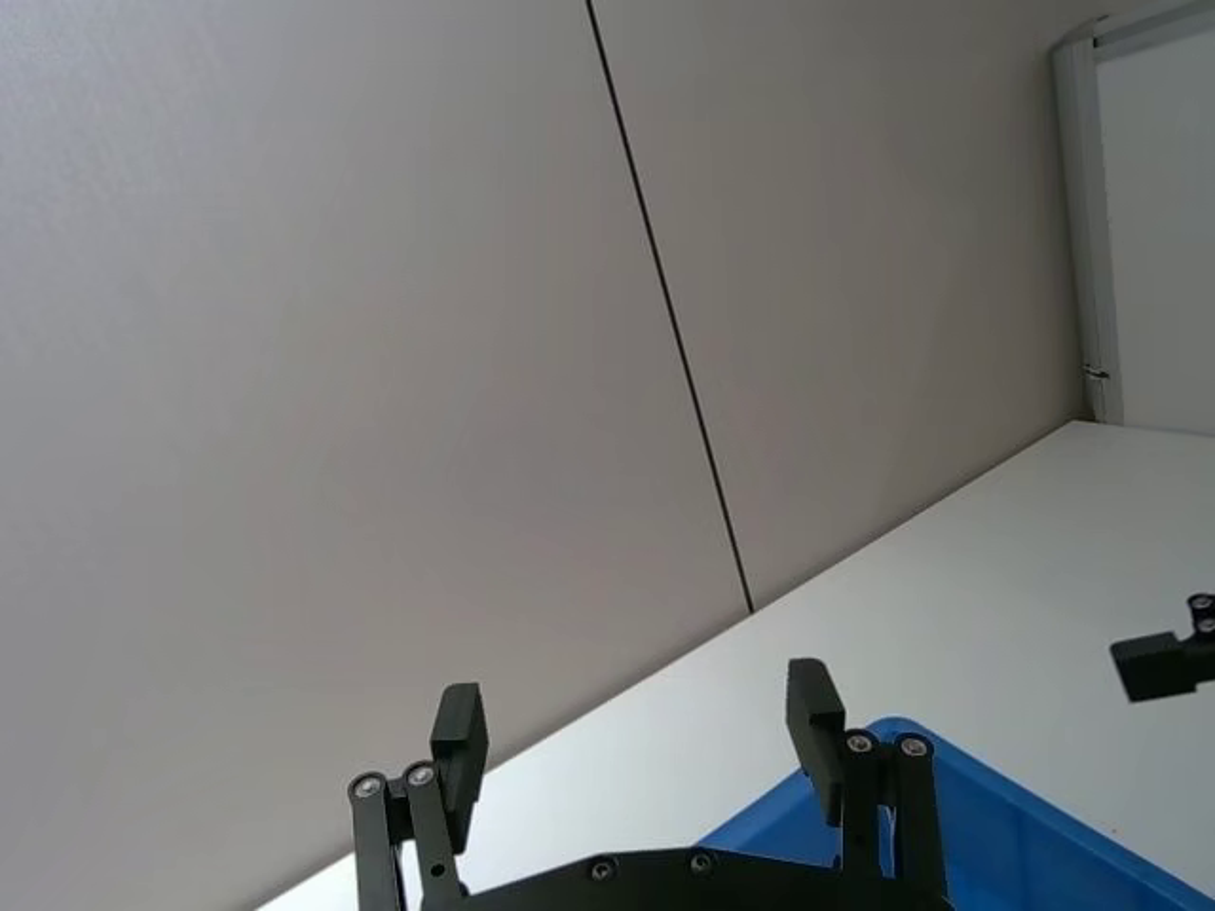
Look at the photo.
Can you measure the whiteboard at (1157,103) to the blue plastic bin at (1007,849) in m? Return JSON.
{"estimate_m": 0.607}
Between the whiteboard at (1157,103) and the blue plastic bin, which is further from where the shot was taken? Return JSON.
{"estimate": "whiteboard"}
